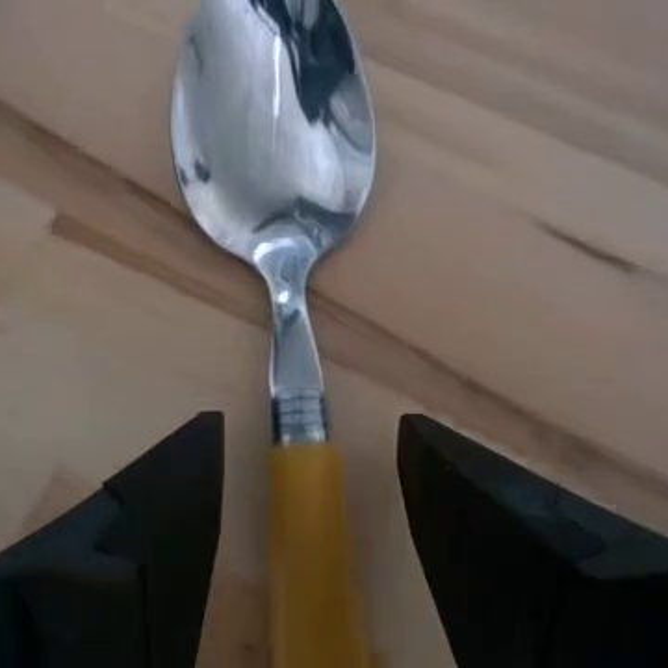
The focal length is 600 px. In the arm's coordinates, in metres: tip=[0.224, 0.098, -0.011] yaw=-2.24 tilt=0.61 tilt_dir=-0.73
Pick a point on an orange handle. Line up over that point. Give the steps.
Orange handle: at (320, 641)
Going straight down, the gripper lands at: (317, 445)
Error right in the picture ≈ -0.001 m
Error up in the picture ≈ -0.035 m
Picture right, in the arm's axes = (cos(yaw), sin(yaw)) = (cos(-2.24), sin(-2.24)) = (-0.620, -0.784)
Picture up, in the arm's axes = (-sin(yaw), cos(yaw)) = (0.784, -0.620)
Move = error right · picture right + error up · picture up = -0.001 · (-0.620, -0.784) + (-0.035) · (0.784, -0.620) = (-0.027, 0.022) m
Target = tip + move = (0.224, 0.098) + (-0.027, 0.022) = (0.197, 0.120) m
Distance to move = √((-0.027)² + 0.022²) = 0.035 m
Lined up before moving (within 0.02 m)? 0.035 ≥ 0.02, so no
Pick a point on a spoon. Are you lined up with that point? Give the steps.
Spoon: at (273, 127)
Going straight down, the gripper lands at: (317, 445)
Error right in the picture ≈ -0.009 m
Error up in the picture ≈ 0.064 m
Picture right, in the arm's axes = (cos(yaw), sin(yaw)) = (cos(-2.24), sin(-2.24)) = (-0.620, -0.784)
Picture up, in the arm's axes = (-sin(yaw), cos(yaw)) = (0.784, -0.620)
Move = error right · picture right + error up · picture up = -0.009 · (-0.620, -0.784) + 0.064 · (0.784, -0.620) = (0.056, -0.033) m
Target = tip + move = (0.224, 0.098) + (0.056, -0.033) = (0.280, 0.065) m
Distance to move = √(0.056² + (-0.033)²) = 0.065 m
Lined up (within 0.02 m)? 0.065 ≥ 0.02, so no
